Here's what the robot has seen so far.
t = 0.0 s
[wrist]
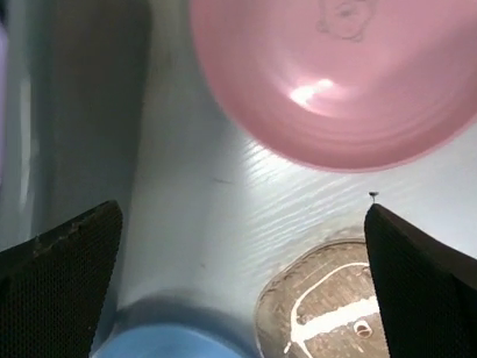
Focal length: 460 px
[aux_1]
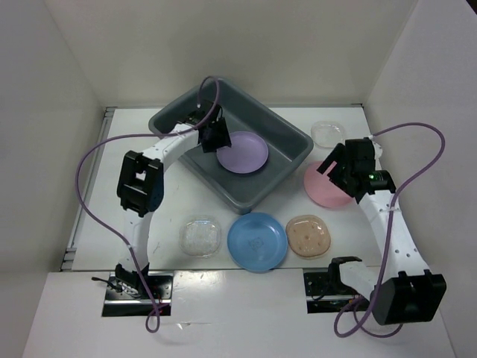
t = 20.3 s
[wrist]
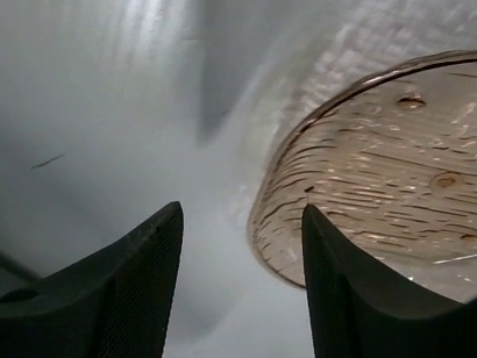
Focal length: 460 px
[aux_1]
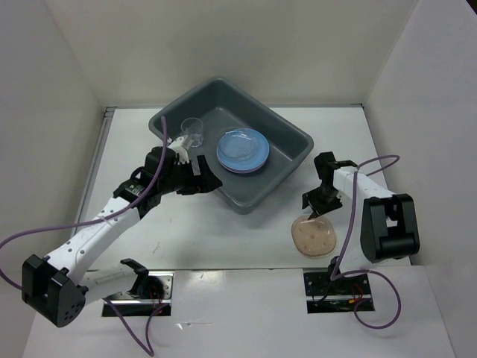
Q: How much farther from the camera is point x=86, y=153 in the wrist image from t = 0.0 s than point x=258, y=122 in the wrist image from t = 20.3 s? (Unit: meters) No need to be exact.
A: 0.13 metres.
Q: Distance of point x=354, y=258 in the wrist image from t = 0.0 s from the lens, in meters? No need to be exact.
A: 0.31 metres.
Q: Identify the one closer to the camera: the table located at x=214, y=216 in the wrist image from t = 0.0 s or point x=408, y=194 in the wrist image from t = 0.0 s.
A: Point x=408, y=194 in the wrist image from t = 0.0 s.
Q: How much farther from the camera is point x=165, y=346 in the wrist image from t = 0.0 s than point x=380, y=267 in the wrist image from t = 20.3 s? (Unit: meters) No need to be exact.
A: 0.30 metres.
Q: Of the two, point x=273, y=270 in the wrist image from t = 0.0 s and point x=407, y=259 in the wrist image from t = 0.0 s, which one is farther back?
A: Point x=273, y=270 in the wrist image from t = 0.0 s.
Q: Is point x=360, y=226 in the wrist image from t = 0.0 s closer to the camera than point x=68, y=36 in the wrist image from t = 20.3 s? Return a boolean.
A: False
